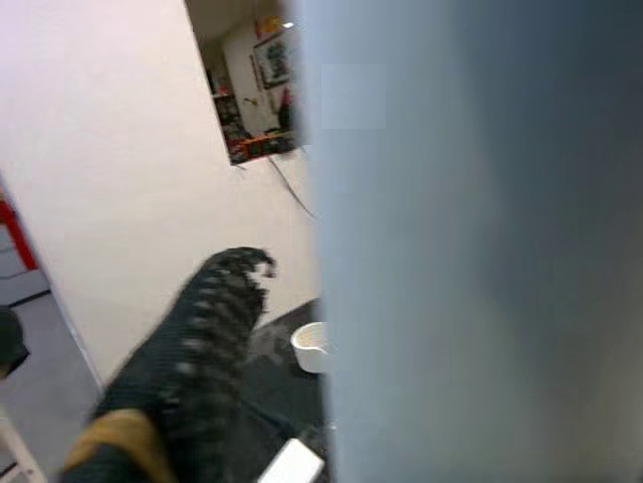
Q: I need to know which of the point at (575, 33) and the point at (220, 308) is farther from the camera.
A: point at (220, 308)
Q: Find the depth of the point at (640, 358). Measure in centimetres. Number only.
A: 5.7
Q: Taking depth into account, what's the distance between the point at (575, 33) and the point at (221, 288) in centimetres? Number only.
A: 6.8
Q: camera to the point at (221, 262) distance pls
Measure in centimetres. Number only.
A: 8.3
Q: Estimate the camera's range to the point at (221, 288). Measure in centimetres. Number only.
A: 8.0
